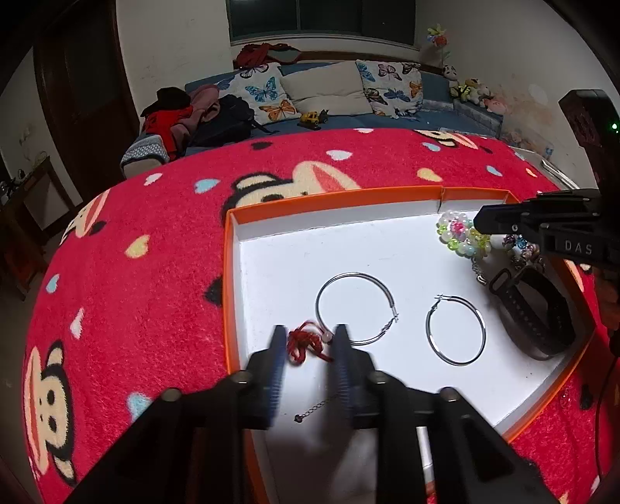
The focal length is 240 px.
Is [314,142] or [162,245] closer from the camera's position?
[162,245]

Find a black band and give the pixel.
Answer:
(534,314)

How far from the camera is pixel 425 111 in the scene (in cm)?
149.0

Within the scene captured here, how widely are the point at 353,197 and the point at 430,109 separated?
2168 millimetres

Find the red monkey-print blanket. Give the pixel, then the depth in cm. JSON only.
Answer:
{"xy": [154, 291], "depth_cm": 15.9}

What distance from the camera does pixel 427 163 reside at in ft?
0.874

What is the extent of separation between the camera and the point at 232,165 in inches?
10.49

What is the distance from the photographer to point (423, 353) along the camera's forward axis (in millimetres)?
126

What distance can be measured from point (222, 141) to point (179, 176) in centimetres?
98.5

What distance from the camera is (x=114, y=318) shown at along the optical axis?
0.143 m

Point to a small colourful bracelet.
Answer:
(520,248)

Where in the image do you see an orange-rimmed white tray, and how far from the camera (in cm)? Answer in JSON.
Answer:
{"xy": [329, 199], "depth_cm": 17.0}

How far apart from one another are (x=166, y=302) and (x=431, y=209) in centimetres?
23.8

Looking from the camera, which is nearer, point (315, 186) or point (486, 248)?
point (486, 248)

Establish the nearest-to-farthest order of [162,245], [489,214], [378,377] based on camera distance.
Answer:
[378,377]
[489,214]
[162,245]

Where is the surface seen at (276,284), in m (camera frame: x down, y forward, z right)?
(0.010, 0.155, -0.023)

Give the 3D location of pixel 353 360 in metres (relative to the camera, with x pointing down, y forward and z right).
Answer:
(0.036, 0.088, 0.017)

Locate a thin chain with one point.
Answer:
[320,404]

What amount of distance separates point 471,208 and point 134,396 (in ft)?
1.112

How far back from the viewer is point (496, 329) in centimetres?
13.1

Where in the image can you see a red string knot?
(304,342)

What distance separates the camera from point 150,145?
798 millimetres

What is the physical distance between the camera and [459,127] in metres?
1.276
